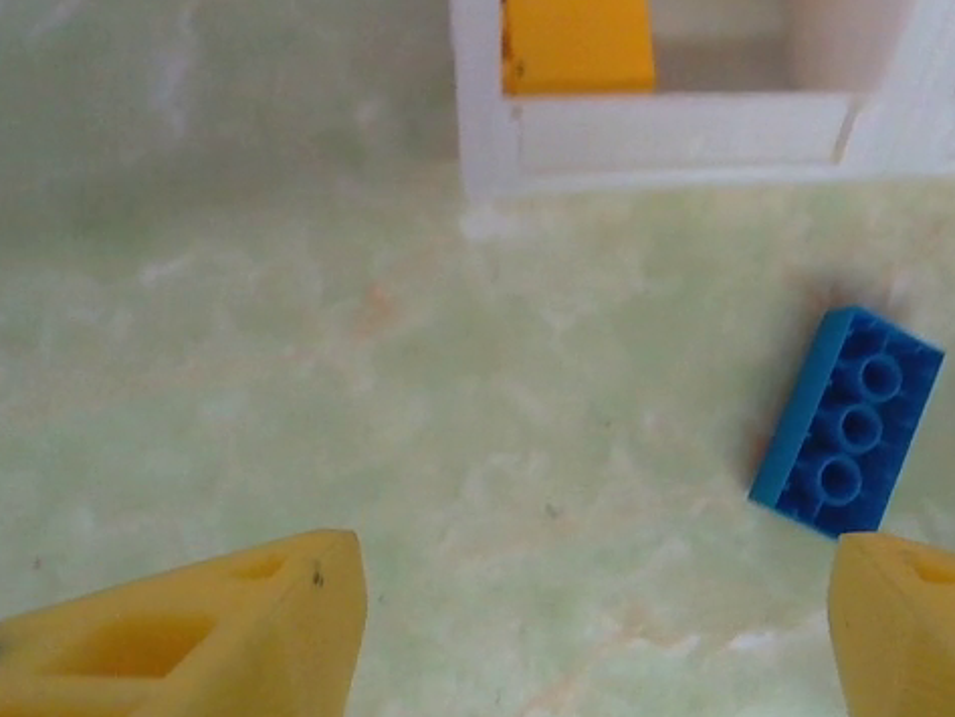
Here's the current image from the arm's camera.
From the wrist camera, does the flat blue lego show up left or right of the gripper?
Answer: right
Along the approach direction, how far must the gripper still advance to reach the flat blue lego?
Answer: 115 mm
